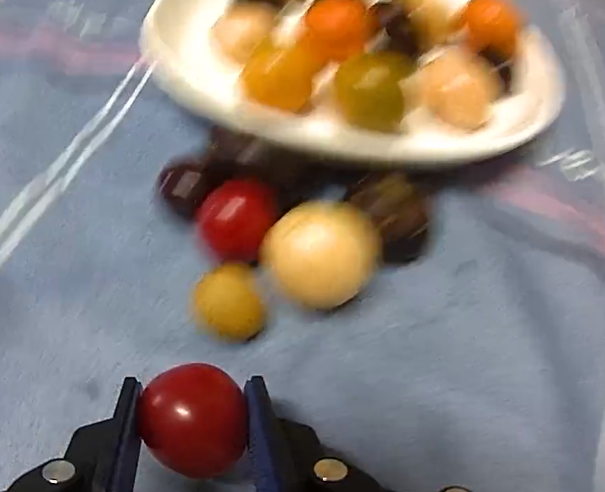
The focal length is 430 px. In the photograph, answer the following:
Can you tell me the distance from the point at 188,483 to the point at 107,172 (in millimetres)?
158

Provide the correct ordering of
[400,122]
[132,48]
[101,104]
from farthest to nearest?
[132,48] → [101,104] → [400,122]

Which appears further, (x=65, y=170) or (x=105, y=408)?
(x=65, y=170)

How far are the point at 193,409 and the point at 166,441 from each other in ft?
0.036

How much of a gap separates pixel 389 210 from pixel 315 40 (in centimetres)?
12.1

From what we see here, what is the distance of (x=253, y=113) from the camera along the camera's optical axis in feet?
0.571

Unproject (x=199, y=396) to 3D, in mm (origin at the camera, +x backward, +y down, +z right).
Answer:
(-101, 38, -25)

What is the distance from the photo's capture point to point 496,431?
0.448 feet

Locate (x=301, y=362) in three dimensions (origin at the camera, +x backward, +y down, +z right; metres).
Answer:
(-0.151, 0.041, 0.001)

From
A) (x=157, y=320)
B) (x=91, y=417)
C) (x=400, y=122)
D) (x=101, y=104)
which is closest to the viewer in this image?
(x=91, y=417)

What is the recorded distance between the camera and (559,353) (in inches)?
6.06

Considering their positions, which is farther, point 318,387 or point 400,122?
point 400,122

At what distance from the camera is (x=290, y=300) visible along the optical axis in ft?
0.542

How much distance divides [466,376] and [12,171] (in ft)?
0.823

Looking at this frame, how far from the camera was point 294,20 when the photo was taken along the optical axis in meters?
0.272

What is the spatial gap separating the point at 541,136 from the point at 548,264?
93 millimetres

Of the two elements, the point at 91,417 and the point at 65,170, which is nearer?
the point at 91,417

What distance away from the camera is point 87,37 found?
280mm

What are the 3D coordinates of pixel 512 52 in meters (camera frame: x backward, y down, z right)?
(-0.238, -0.126, 0.145)

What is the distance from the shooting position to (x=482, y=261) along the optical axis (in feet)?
0.581

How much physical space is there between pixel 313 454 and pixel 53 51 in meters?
0.324

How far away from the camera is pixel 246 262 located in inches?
6.76

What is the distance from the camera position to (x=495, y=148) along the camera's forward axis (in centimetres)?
17.2
